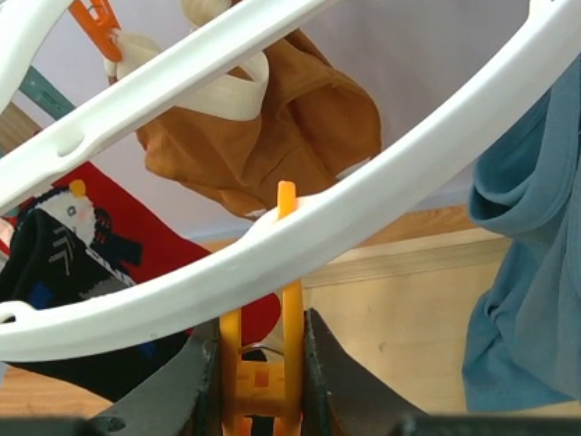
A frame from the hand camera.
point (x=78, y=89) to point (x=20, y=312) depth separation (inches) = 19
